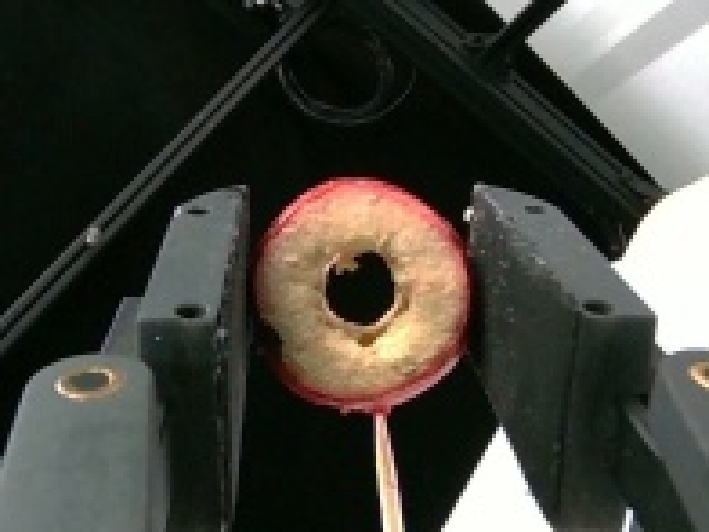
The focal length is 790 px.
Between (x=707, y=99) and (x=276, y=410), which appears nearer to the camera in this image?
(x=276, y=410)

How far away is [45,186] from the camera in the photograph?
1184 millimetres

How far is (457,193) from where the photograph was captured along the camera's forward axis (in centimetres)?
149.0

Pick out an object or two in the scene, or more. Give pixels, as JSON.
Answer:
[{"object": "skewer", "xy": [392, 530]}]

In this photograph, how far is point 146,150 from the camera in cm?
126.0

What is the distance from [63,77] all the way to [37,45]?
2.69 inches

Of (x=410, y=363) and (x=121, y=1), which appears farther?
(x=121, y=1)

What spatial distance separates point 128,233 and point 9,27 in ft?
1.275

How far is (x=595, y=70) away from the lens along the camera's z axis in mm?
1756

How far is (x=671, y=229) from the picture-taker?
1.787ft

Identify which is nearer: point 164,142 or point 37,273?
point 37,273

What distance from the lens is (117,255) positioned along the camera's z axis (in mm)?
1213

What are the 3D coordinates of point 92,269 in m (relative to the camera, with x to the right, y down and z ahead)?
(-0.404, 0.005, 1.187)

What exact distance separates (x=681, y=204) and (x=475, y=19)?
3.441ft

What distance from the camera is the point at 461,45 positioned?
4.719 ft

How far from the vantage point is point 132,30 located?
1.295m

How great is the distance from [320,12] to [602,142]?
0.625m

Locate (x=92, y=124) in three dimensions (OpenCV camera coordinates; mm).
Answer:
(-424, -228, 1228)
